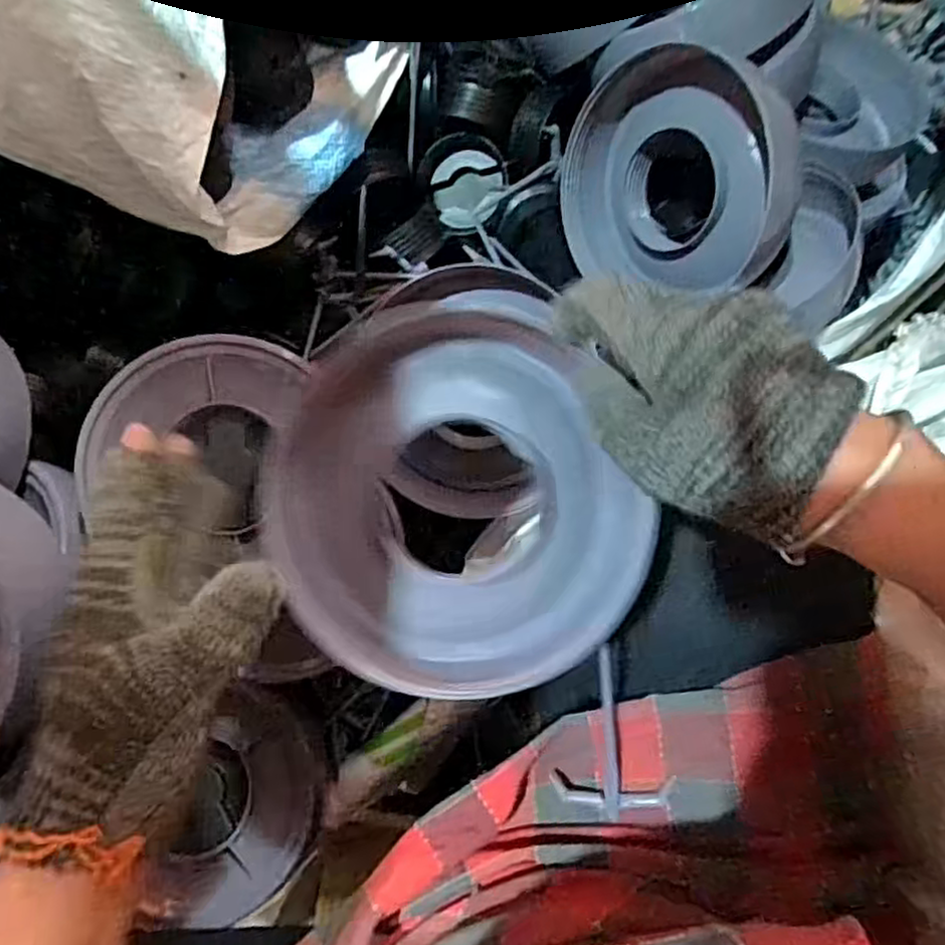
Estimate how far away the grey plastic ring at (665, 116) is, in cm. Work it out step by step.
Edges: (679, 42), (679, 288)
Actual span ≈ 15.9 cm
Apparent span = 288 - 42 = 246 px
Focal length ≈ 710 px
Depth = focal length * actual span / apparent span = 710 * 15.9 / 246 = 45.9 cm
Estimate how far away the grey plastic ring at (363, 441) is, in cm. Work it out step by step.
Edges: (261, 505), (658, 507)
Actual span ≈ 17.7 cm
Apparent span = sqrt((658 - 261)^2 + (507 - 505)^2) = 397 px
Depth = focal length * actual span / apparent span = 710 * 17.7 / 397 = 31.7 cm
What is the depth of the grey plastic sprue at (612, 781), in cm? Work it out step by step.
Edges: (597, 650), (665, 809)
Actual span ≈ 9.2 cm
Apparent span = sqrt((665 - 597)^2 + (809 - 650)^2) = 173 px
Depth = focal length * actual span / apparent span = 710 * 9.2 / 173 = 37.8 cm
